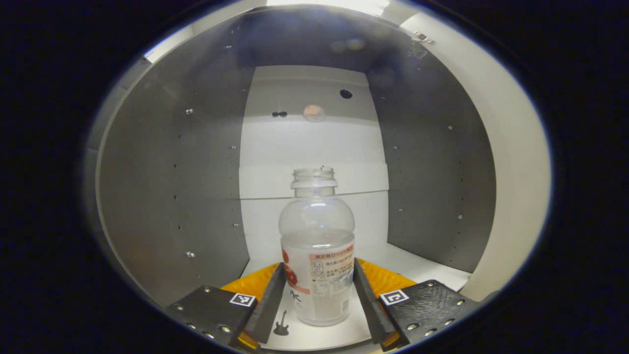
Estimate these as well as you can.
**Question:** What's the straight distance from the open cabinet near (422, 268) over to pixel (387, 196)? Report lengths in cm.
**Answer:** about 23 cm

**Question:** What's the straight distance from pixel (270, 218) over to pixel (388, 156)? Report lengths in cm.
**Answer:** about 34 cm

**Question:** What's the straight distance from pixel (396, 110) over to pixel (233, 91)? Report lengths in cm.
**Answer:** about 37 cm

